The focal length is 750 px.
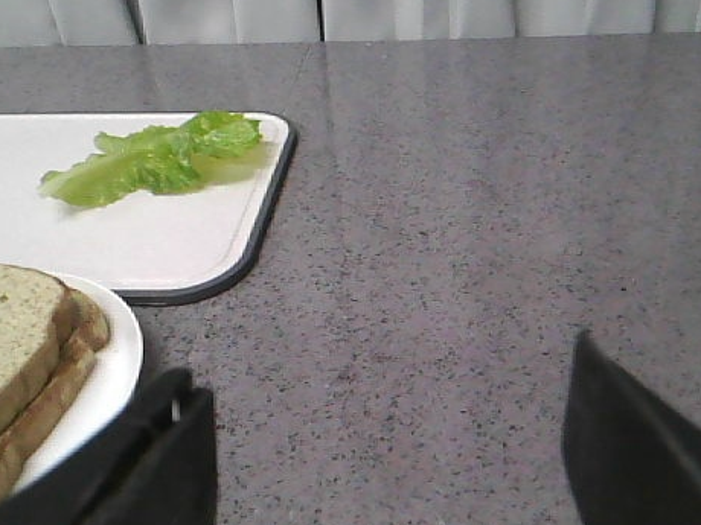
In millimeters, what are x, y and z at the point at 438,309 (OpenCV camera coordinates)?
(49, 26, 423)

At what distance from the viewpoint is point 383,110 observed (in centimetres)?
64.1

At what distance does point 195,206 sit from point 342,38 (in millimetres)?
348

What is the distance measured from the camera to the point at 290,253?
18.80 inches

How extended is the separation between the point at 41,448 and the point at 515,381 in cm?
22.5

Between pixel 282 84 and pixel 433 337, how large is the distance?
0.376 m

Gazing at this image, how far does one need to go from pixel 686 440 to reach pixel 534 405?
285 mm

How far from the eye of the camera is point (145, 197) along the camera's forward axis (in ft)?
1.749

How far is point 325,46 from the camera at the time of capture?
0.776 m

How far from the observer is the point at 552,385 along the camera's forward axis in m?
0.372

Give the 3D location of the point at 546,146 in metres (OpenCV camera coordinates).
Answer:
(0.151, -0.089, 0.571)

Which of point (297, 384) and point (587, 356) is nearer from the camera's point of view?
point (587, 356)

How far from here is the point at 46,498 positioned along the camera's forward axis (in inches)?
3.19

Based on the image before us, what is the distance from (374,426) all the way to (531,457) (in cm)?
7.2

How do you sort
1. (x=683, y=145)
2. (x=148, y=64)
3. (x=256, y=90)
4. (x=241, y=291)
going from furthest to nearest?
1. (x=148, y=64)
2. (x=256, y=90)
3. (x=683, y=145)
4. (x=241, y=291)

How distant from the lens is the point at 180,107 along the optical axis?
0.671 metres

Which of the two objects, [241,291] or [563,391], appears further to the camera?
[241,291]

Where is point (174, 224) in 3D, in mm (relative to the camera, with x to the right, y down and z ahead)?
(-117, -26, 502)

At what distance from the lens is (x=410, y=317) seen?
420 millimetres

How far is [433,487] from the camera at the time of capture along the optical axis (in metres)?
0.330

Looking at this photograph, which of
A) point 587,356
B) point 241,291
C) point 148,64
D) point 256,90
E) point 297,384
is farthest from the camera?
point 148,64

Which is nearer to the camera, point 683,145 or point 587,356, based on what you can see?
point 587,356

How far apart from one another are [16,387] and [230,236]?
17.3 centimetres
